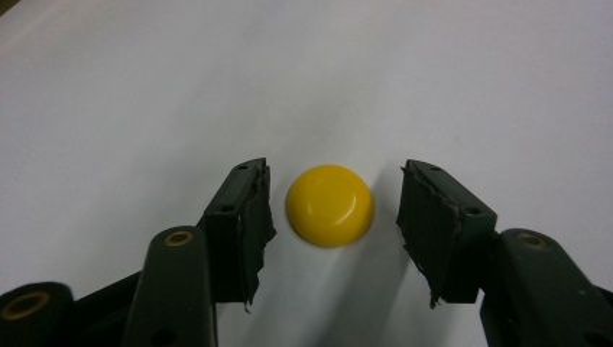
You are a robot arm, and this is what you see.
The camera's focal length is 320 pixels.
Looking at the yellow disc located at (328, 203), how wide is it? 0.030 meters
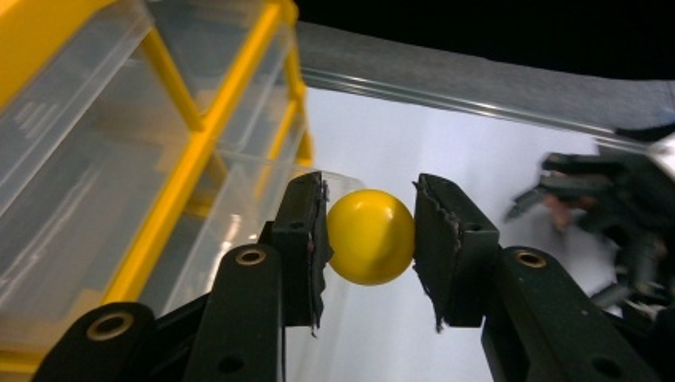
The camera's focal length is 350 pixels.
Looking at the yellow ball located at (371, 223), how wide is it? 0.022 meters
